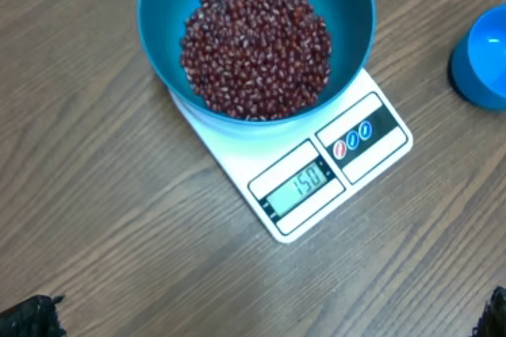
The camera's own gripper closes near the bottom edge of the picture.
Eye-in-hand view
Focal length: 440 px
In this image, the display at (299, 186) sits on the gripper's right.
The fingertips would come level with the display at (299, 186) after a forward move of 25.8 centimeters.
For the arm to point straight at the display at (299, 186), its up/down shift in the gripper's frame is 10.7 centimeters down.
